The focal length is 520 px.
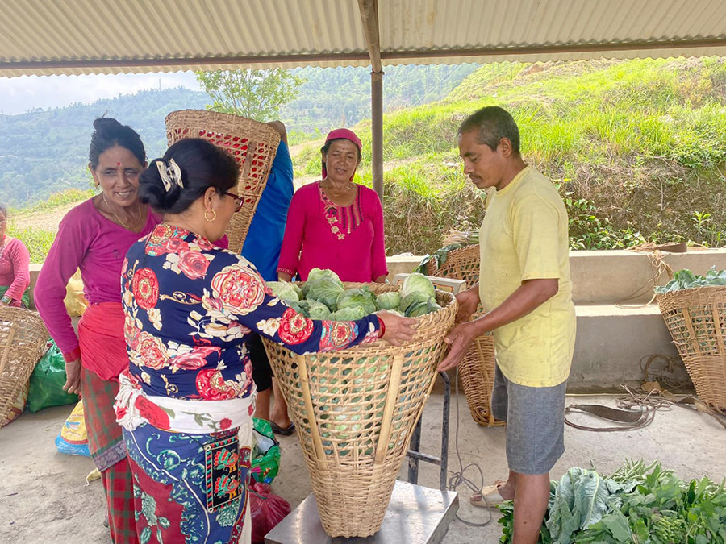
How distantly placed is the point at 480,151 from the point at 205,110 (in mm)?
1193

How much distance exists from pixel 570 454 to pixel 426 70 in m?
17.1

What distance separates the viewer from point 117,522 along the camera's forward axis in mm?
2119

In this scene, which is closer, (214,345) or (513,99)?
(214,345)

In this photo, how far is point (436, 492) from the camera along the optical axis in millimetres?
2400

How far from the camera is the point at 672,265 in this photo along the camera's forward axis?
4.78 m

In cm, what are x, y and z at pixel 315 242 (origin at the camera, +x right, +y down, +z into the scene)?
(-28, -17, 301)

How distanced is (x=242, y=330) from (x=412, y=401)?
2.23ft

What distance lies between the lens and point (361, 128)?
11.5 meters

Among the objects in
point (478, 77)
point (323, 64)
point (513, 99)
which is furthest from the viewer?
point (478, 77)

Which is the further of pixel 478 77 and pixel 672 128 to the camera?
pixel 478 77

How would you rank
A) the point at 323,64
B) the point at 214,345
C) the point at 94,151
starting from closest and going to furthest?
the point at 214,345 → the point at 94,151 → the point at 323,64

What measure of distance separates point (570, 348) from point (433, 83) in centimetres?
1591

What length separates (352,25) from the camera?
11.7 ft

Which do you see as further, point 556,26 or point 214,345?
point 556,26

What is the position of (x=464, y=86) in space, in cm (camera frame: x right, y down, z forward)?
(255, -468, 1307)

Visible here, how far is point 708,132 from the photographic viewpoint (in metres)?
7.05

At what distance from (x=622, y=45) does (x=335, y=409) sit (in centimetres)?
354

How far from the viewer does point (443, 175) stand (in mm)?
7230

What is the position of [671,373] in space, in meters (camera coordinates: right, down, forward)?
(2.52, 0.83, 4.24)

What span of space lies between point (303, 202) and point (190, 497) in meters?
1.80

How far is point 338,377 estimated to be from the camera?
5.37ft

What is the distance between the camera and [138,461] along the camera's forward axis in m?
1.58
